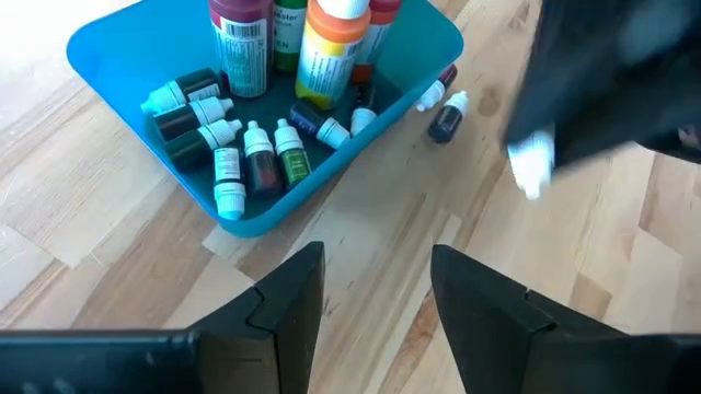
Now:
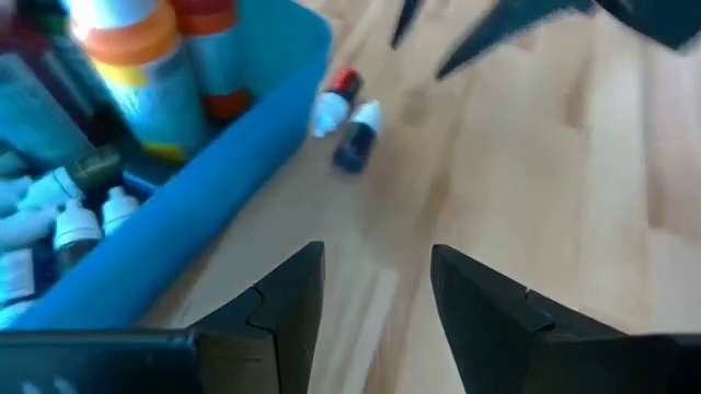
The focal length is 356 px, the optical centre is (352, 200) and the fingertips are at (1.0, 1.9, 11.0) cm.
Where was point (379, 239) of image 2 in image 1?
[451, 194]
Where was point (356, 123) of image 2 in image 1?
[450, 106]
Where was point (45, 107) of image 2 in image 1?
[260, 55]
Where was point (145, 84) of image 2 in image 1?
[338, 55]
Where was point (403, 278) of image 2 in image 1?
[464, 224]
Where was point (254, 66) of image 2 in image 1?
[389, 47]
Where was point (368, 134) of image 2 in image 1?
[457, 116]
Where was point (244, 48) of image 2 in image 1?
[390, 36]
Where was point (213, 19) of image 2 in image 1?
[387, 15]
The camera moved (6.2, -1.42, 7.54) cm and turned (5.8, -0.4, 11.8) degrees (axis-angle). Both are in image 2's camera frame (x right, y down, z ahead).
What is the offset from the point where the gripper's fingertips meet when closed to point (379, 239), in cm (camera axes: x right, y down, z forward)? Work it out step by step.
Same point in image 1: (451, 194)
Lens distortion: small
Corrected for the turn = (451, 194) rotated by (-5.8, 0.4, -11.8) degrees = (454, 209)
Disparity in x = 454 - 379 = 75 px
Pixels from centre = 454 - 352 = 102 px
Depth = (focal length * move right - pixels from centre * move ahead) / disparity = (356 * 6.2 - 102 * 7.54) / 75 = (2207.2 - 769.08) / 75 = 1438.12 / 75 = 19.2 cm
Right of the camera = (x - centre x) * depth / focal length = (379 - 352) * 19.2 / 356 = 1.5 cm
Down from the camera = (y - centre y) * depth / focal length = (239 - 200) * 19.2 / 356 = 2.1 cm
From the fingertips = (right, down, depth) - fingertips = (1.5, 2.1, 19.2) - (1.0, 1.9, 11.0) = (0.5, 0.2, 8.2) cm
Between the fingers? no
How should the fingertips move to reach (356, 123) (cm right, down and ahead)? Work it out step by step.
Same point in image 1: (450, 106)
Lens distortion: small
Corrected for the turn = (450, 106) rotated by (-5.8, 0.4, -11.8) degrees = (433, 126)
Disparity in x = 433 - 356 = 77 px
Pixels from centre = 433 - 352 = 81 px
Depth = (focal length * move right - pixels from centre * move ahead) / disparity = (356 * 6.2 - 81 * 7.54) / 77 = (2207.2 - 610.74) / 77 = 1596.46 / 77 = 20.7 cm
Right of the camera = (x - centre x) * depth / focal length = (356 - 352) * 20.7 / 356 = 0.2 cm
Down from the camera = (y - centre y) * depth / focal length = (123 - 200) * 20.7 / 356 = -4.5 cm
From the fingertips = (right, down, depth) - fingertips = (0.2, -4.5, 20.7) - (1.0, 1.9, 11.0) = (-0.8, -6.4, 9.7) cm
Between the fingers? no
